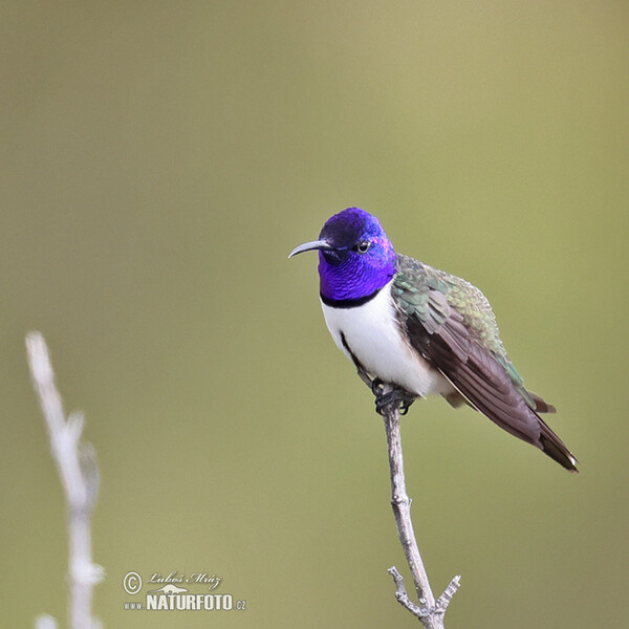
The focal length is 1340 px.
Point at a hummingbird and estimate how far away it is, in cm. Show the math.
Position in the image: (420, 331)
Edges: (311, 241), (576, 468)
Size in the image = √((576 − 311)² + (468 − 241)²) = 349 px
Physical size ≈ 11.3 cm
Depth = focal length × physical size ÷ size in the image = 1340 × 11.3 ÷ 349 = 43.4 cm
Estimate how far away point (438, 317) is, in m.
0.438
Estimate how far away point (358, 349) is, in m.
0.442
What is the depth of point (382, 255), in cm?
42.8
